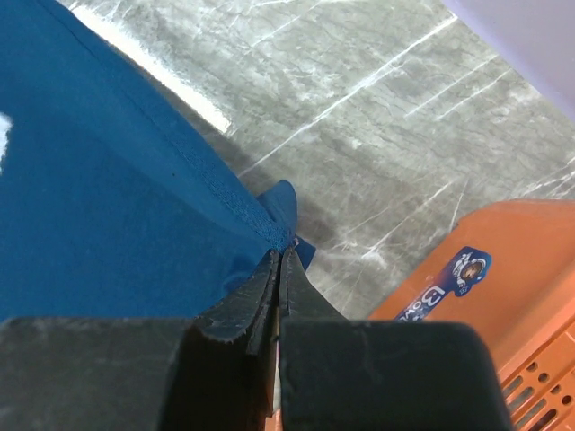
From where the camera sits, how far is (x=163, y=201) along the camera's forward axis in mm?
263

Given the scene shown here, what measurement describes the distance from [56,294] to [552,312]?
1.022 ft

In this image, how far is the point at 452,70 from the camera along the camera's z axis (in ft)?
0.952

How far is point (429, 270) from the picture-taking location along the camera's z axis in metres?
0.260

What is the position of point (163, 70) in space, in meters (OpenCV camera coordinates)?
(-0.105, -0.115, 0.281)

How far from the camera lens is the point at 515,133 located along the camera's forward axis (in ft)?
0.979

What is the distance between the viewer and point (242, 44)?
0.923 feet

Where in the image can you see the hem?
(214,172)

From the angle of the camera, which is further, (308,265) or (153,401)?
(308,265)

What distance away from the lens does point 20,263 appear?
260 mm

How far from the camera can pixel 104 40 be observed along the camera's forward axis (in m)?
0.277

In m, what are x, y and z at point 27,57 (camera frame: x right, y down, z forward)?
(-0.187, -0.110, 0.245)

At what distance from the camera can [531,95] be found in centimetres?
29.5

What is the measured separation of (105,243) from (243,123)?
0.469ft

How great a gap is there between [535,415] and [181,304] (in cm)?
32.4

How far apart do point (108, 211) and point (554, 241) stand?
285 millimetres

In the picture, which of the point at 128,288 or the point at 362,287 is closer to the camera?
the point at 128,288

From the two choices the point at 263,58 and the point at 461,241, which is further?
the point at 263,58
